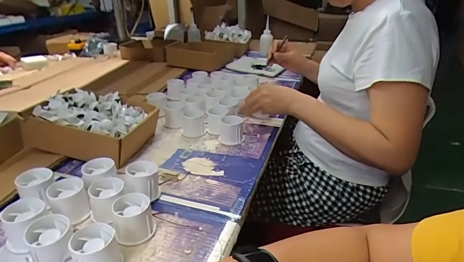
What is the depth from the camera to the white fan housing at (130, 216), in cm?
43.9
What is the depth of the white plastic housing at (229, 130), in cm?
69.6
